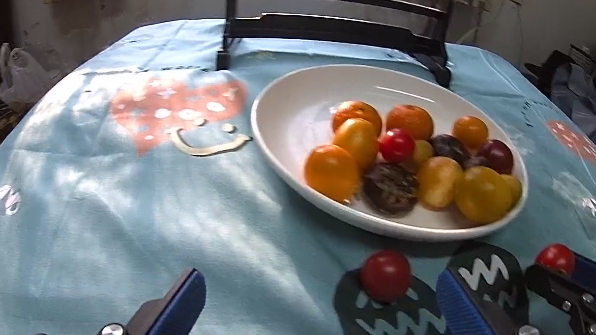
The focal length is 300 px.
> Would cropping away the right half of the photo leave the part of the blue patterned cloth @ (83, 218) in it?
yes
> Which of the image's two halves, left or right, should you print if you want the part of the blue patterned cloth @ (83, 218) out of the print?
right
